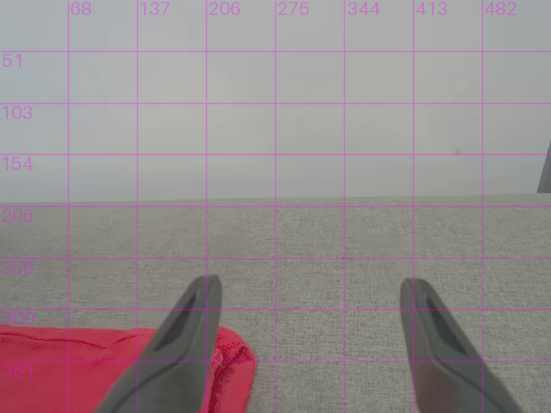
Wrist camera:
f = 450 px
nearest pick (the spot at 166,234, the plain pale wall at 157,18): the spot at 166,234
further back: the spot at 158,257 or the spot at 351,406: the spot at 158,257
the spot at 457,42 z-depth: 45.5 cm
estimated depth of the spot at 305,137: 53.7 cm
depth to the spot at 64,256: 35.4 cm
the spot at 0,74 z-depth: 53.9 cm
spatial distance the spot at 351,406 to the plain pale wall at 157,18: 42.4 cm
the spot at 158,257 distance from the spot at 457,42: 35.9 cm
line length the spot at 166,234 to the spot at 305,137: 23.8 cm
